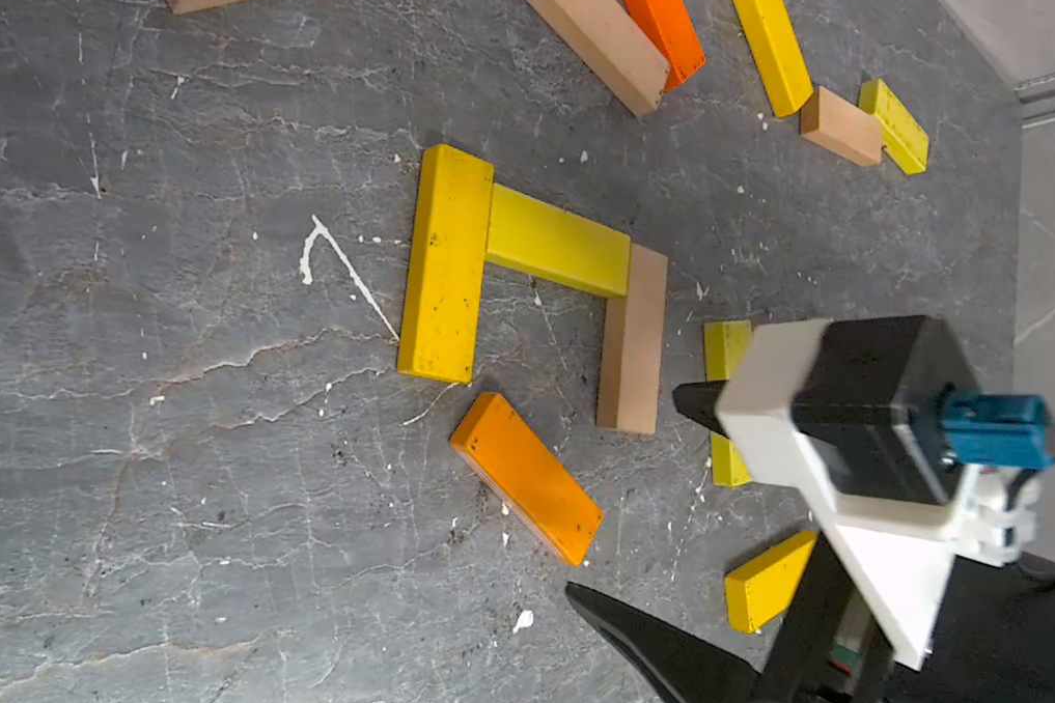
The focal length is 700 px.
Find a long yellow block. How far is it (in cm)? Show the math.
Position in the image: (453, 205)
Opposite edges: (434, 378), (460, 151)
Span in the image = √((460 − 434)² + (378 − 151)²) = 228 px
Actual span ≈ 8.9 cm
Distance = focal length × actual span / span in the image = 700 × 8.9 / 228 = 27.3 cm
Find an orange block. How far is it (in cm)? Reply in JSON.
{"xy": [501, 448], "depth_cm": 30.2}
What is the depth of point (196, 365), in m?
0.24
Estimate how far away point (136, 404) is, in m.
0.23
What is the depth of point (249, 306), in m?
0.25
